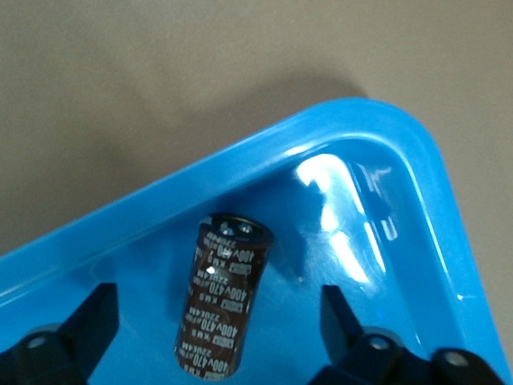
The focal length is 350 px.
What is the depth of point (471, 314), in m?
0.14
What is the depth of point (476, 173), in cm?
15.8
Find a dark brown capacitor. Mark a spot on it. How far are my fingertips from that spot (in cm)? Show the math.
Where the fingertips would meet: at (219, 304), depth ≈ 16.4 cm
Dark brown capacitor: at (219, 298), depth ≈ 13.1 cm
Forward = object depth - fingertip depth = 13.1 - 16.4 = -3.3 cm
Right of the fingertips ≈ 0.2 cm
Down from the fingertips ≈ -1.5 cm
Distance = sqrt(forward^2 + right^2 + down^2) = sqrt((-3.3)^2 + 0.2^2 + (-1.5)^2) = 3.6 cm
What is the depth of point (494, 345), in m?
0.14
